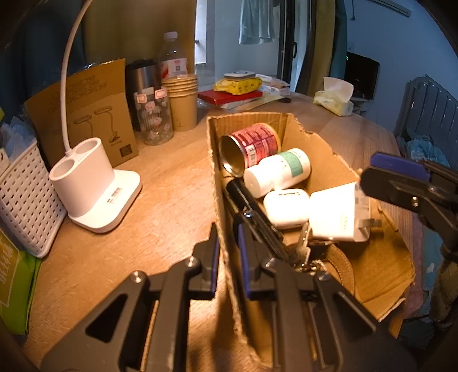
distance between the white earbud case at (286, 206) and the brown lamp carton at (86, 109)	0.291 m
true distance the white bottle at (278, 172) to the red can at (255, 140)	0.047 m
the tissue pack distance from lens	0.449 m
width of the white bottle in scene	0.040 m
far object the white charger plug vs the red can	The red can
